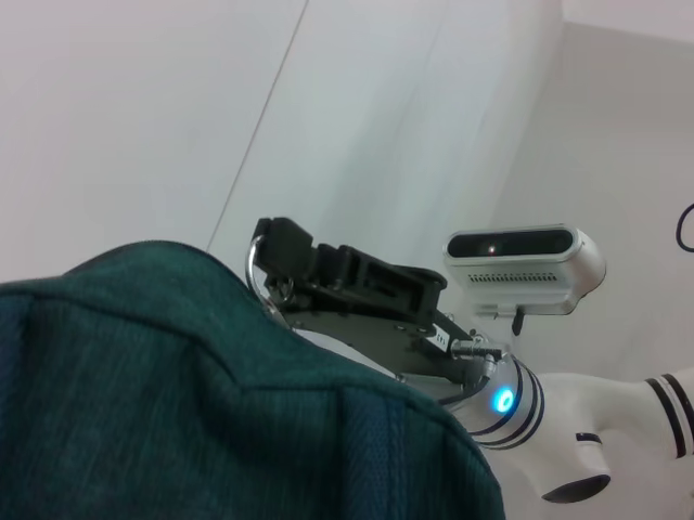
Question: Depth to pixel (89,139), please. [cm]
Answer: 53.0 centimeters.

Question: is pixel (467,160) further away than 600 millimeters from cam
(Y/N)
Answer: Y.

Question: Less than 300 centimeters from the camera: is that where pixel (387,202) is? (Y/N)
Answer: Y.

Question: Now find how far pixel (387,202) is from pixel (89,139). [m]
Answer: 0.613 meters.

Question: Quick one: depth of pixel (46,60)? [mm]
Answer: 477 millimeters.

